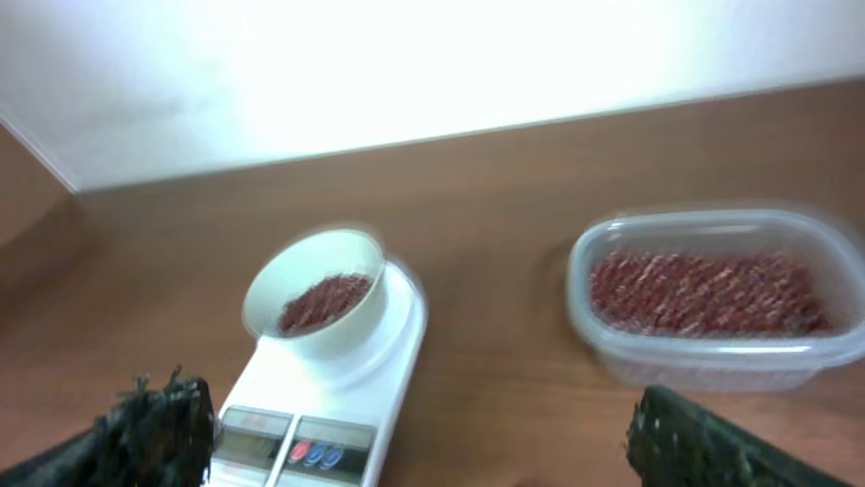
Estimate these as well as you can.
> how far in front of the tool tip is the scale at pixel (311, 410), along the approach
Roughly 18 centimetres.
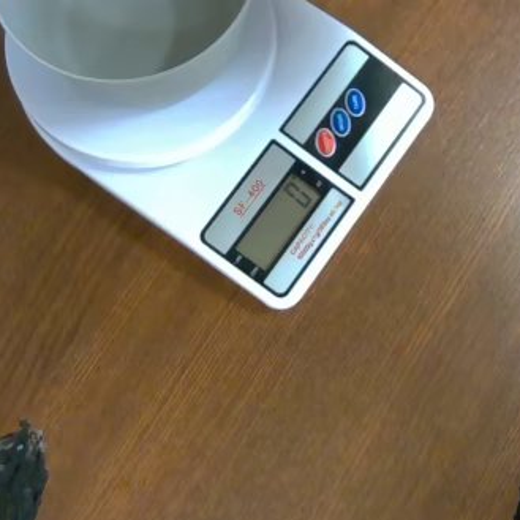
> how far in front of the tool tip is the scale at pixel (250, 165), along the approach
Roughly 21 centimetres.
